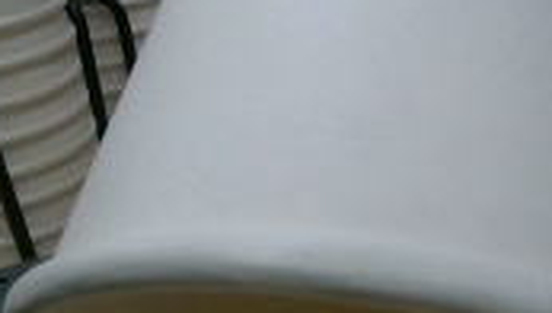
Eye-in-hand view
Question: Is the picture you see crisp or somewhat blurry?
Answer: It is somewhat blurry, with soft edges and little fine detail.

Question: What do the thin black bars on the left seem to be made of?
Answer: Metal wire, it seems

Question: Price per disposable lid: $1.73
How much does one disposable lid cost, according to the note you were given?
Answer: $1.73

Question: closer one? the point at (x=59, y=27) / the point at (x=515, y=17)
Answer: point at (x=515, y=17)

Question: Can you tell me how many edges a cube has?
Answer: Twelve edges

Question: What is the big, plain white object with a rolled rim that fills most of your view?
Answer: A cup, probably a paper one

